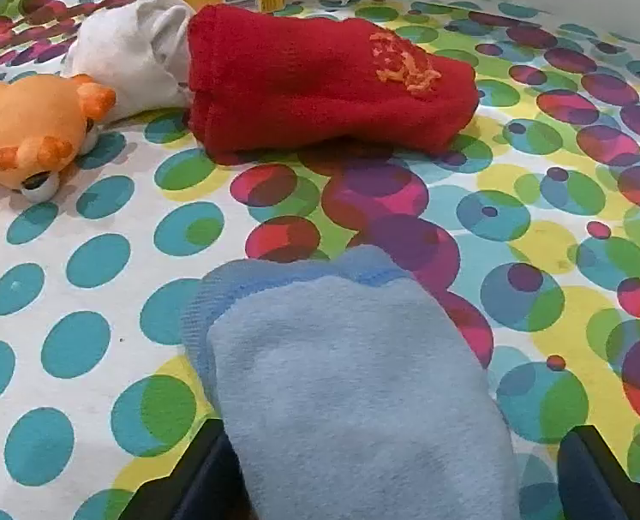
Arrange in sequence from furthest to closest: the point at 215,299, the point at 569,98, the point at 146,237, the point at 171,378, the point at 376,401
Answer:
1. the point at 569,98
2. the point at 146,237
3. the point at 171,378
4. the point at 215,299
5. the point at 376,401

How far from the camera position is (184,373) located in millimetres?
138

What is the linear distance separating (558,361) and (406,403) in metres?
0.059

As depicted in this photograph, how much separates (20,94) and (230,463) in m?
0.164

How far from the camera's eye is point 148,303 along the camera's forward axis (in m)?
0.155

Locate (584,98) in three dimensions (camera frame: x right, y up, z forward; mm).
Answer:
(117, 75, 209)

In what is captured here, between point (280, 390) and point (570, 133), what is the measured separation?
0.165 m

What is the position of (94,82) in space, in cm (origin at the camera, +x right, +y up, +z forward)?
(-9.6, 7.4, 19.9)

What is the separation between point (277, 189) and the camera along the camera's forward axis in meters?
0.183

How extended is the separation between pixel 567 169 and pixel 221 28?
0.134m

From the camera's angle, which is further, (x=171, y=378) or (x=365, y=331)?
(x=171, y=378)

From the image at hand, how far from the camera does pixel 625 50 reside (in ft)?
0.793

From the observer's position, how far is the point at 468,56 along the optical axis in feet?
0.783

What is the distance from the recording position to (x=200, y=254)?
16.6cm

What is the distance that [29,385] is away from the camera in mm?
140

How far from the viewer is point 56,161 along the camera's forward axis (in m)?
0.175

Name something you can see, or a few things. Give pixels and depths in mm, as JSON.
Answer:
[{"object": "blue sock", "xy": [369, 444], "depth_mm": 84}]

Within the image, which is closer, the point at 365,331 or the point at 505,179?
the point at 365,331
